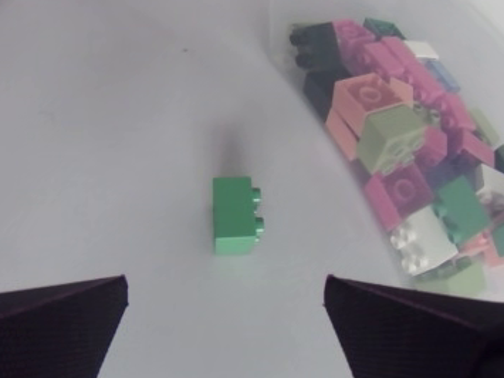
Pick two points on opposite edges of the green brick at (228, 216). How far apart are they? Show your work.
Real size ≈ 1.9 cm
Endpoints: (213, 216), (254, 216)
Apparent size = 254 − 213 = 41 px
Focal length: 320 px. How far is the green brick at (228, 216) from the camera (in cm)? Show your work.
Distance from the camera = focal length × real size ÷ apparent size = 320 × 1.9 ÷ 41 = 14.8 cm
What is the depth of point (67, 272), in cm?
16.6
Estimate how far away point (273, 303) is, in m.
0.165
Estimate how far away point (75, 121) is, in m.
0.209
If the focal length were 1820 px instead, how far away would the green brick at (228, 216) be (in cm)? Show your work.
Distance from the camera = focal length × real size ÷ apparent size = 1820 × 1.9 ÷ 41 = 84.3 cm
